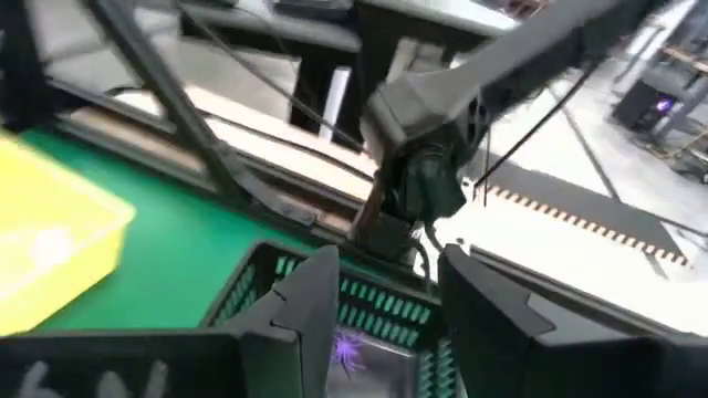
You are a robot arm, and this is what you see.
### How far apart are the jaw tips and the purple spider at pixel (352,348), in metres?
0.171

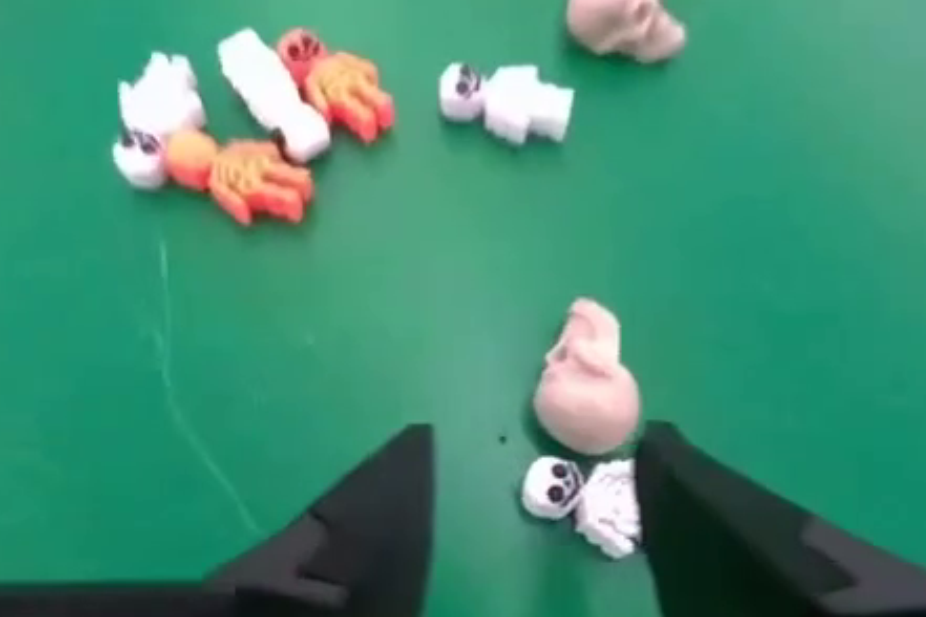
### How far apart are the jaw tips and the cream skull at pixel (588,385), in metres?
0.028

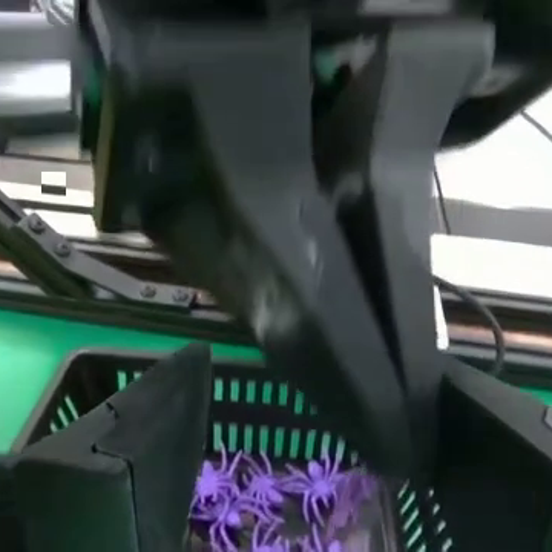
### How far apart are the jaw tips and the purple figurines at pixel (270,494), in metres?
0.117

